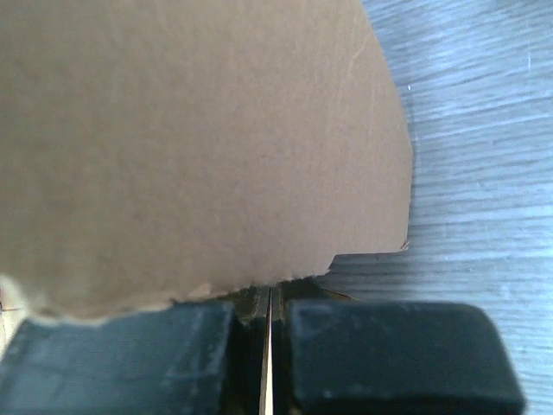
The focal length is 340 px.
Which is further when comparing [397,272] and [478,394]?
[397,272]

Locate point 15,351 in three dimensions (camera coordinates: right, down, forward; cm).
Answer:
(-2.5, 1.4, 3.2)

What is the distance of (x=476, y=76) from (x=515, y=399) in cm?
11.8

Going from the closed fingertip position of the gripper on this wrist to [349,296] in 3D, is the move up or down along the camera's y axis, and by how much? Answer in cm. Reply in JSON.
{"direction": "down", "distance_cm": 1.9}

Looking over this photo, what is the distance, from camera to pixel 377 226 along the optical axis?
11.0 centimetres

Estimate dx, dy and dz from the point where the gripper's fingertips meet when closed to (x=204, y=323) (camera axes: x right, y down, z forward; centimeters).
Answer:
(-0.5, -0.6, -11.6)

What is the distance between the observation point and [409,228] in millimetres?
128

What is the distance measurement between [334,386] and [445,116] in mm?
118

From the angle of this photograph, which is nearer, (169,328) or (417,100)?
(169,328)

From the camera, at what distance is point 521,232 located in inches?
4.41

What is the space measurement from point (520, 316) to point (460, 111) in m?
0.073

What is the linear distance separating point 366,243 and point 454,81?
6.8 cm

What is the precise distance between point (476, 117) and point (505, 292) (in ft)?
0.201

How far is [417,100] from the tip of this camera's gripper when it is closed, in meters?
0.083

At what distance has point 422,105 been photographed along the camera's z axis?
4.94 inches

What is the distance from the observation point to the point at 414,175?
127 millimetres

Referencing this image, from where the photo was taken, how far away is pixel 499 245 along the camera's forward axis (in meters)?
0.115

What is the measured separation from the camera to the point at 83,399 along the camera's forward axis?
2.9cm

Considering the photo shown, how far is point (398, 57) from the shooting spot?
129 millimetres

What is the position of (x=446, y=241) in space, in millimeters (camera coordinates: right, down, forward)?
(61, 13, 123)

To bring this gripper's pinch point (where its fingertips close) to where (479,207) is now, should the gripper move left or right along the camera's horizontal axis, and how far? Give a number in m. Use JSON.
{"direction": "right", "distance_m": 0.073}

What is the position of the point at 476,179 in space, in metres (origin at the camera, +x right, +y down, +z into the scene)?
(0.070, -0.010, 0.118)

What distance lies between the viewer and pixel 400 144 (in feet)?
0.387

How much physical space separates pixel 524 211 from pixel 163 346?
0.123 metres
